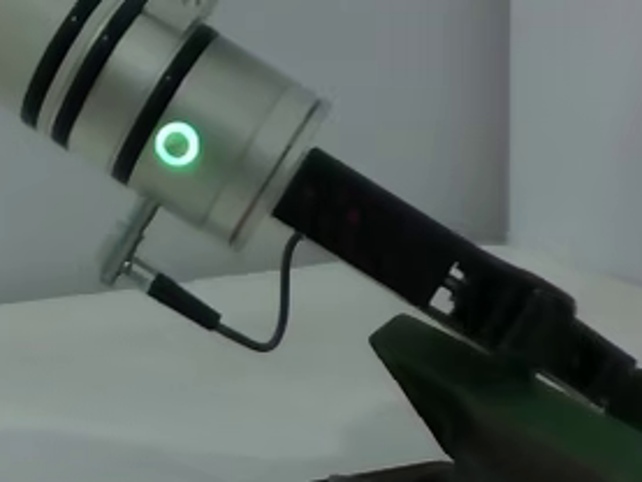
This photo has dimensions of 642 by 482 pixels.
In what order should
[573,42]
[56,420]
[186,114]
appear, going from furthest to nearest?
[573,42] > [56,420] > [186,114]

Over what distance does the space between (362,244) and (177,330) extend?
0.324 meters

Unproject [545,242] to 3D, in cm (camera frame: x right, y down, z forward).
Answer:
(14.1, 0.1, 90.8)

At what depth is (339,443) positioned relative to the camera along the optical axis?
0.591 metres

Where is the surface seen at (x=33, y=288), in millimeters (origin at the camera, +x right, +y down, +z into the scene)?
(-170, 28, 819)

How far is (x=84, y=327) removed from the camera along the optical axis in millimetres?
749

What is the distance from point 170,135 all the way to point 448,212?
568mm

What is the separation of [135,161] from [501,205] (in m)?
0.596

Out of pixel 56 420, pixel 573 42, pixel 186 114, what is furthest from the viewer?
pixel 573 42

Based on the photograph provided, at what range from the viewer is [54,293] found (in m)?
0.827

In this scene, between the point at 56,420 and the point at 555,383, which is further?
the point at 56,420

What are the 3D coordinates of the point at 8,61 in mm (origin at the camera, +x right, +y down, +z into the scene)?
(-93, -54, 414)

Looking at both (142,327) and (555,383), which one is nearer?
(555,383)

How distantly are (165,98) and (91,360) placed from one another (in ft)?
1.011

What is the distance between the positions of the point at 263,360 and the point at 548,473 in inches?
11.75

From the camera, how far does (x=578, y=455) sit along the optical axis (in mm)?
407

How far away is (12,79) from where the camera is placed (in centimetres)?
41.6

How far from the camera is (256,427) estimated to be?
0.607 meters

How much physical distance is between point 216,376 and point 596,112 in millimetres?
314

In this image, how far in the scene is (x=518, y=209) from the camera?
934 millimetres

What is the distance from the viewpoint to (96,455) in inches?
22.54

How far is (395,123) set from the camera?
3.070ft
